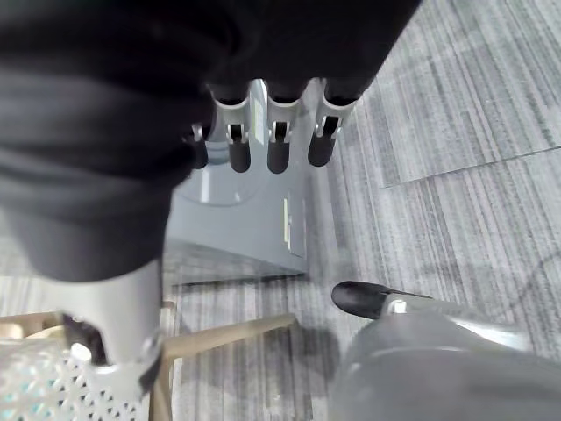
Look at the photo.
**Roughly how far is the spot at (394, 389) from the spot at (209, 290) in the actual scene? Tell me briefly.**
The distance of the spot at (394, 389) from the spot at (209, 290) is about 65.2cm.

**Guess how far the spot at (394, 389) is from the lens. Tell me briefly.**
In camera coordinates, the spot at (394, 389) has a depth of 18.5cm.

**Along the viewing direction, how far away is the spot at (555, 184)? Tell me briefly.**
The spot at (555, 184) is at a depth of 46.0cm.

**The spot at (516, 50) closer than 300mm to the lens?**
No.

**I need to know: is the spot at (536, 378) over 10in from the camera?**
No.

